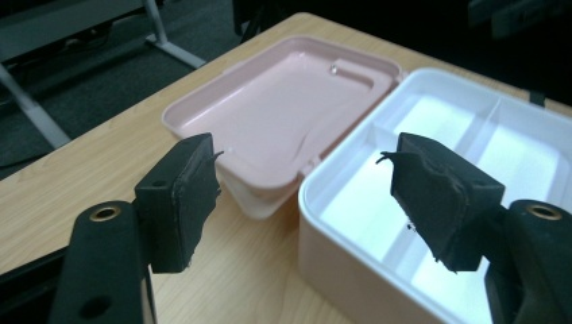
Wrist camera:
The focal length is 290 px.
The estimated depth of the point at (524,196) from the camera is 0.227 m.
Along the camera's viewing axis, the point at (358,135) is 0.237 m out.
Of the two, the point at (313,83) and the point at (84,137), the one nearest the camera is the point at (313,83).
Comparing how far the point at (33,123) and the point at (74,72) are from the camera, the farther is the point at (74,72).
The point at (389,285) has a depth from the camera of 0.165 m.
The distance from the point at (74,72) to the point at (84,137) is 1.564 m.
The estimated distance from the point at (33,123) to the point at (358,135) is 1.674 m.
